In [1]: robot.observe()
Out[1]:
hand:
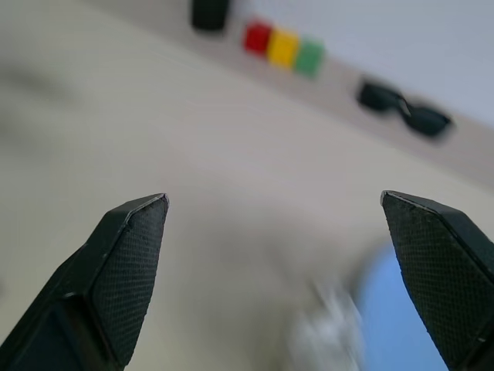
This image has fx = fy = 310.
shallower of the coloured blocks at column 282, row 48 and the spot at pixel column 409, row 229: the spot at pixel column 409, row 229
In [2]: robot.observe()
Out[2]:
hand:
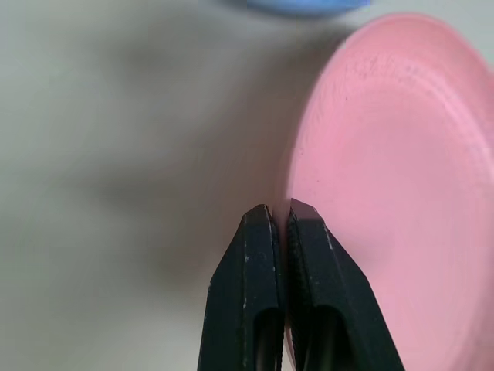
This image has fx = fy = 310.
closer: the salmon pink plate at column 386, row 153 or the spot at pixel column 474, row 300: the salmon pink plate at column 386, row 153
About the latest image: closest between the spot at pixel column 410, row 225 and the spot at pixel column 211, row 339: the spot at pixel column 211, row 339
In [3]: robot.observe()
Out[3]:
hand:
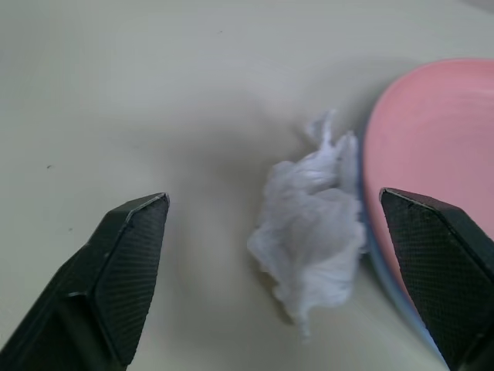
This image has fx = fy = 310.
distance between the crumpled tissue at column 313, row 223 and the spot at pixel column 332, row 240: 1.0 cm
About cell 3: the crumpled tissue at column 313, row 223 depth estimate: 12.4 cm
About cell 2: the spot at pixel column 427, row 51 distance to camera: 15.9 cm
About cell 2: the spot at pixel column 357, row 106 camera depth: 14.1 cm
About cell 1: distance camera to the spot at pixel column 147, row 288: 8.2 cm
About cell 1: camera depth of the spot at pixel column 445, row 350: 6.9 cm
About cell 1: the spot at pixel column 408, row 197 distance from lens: 9.0 cm
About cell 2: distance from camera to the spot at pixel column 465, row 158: 18.7 cm
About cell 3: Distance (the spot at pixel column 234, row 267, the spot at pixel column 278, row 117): 10.0 cm
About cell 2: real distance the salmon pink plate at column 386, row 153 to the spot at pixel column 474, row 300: 10.7 cm
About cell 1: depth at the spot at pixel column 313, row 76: 51.4 cm
